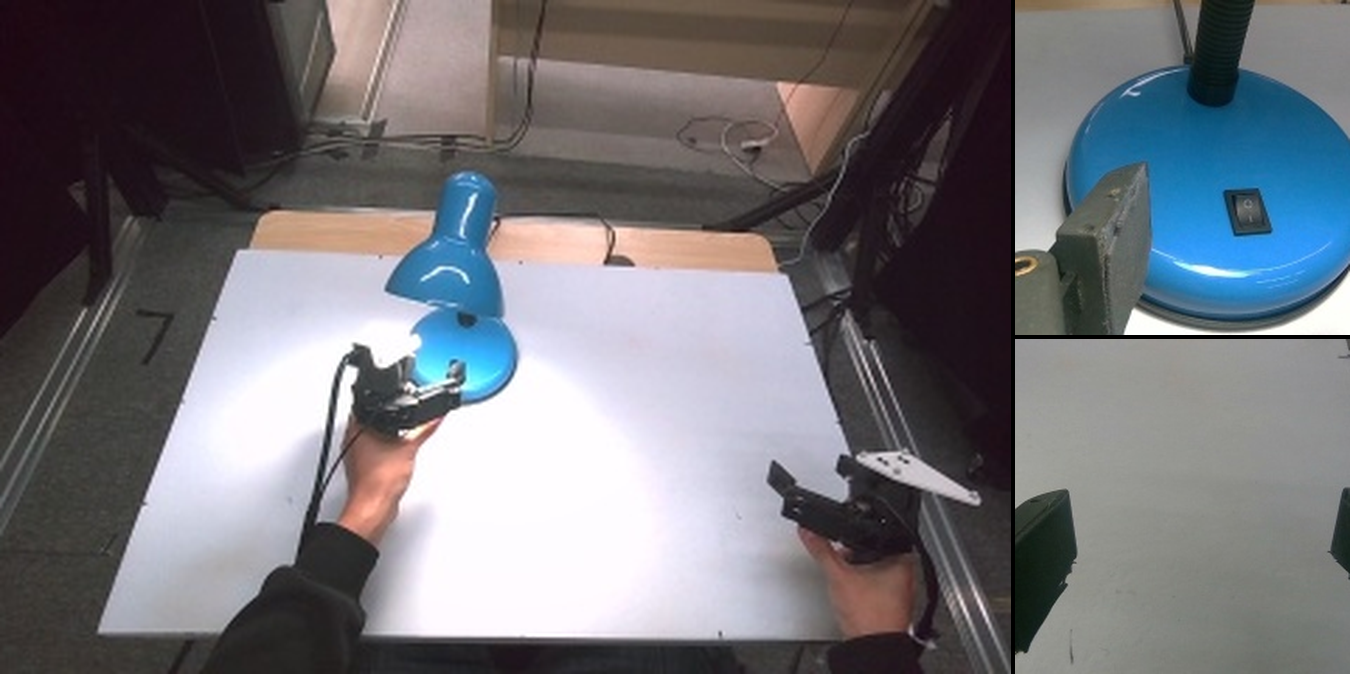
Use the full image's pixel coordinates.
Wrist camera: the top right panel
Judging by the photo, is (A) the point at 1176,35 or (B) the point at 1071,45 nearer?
(B) the point at 1071,45

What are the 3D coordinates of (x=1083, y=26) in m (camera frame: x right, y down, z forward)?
(-0.065, -0.094, 0.270)

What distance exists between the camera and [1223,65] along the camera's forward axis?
17.7 cm

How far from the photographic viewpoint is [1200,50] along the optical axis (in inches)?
6.96

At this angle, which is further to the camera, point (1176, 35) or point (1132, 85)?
point (1176, 35)

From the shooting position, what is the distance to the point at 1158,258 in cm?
13.8

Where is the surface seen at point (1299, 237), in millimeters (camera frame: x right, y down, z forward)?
(45, 27, 145)

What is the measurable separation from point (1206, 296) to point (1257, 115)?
0.094 m

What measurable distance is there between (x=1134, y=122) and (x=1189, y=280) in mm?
77

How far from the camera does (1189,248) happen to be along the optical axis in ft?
0.458

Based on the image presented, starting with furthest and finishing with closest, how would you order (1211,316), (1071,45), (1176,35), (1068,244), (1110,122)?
(1176,35) → (1071,45) → (1110,122) → (1211,316) → (1068,244)

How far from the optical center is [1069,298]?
0.068 m

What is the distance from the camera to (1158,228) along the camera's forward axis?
14.4cm

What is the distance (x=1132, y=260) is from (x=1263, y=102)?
133 millimetres

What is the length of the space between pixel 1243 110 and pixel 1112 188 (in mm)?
118

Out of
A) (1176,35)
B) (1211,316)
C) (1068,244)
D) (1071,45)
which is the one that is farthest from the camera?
(1176,35)

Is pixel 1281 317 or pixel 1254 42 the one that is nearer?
pixel 1281 317

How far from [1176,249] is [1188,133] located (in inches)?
2.30

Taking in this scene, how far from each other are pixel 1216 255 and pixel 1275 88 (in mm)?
106

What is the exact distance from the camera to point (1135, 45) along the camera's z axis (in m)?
0.262

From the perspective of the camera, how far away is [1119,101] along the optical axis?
186mm

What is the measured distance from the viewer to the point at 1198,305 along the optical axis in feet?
0.449

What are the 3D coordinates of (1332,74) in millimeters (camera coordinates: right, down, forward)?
(106, -66, 267)
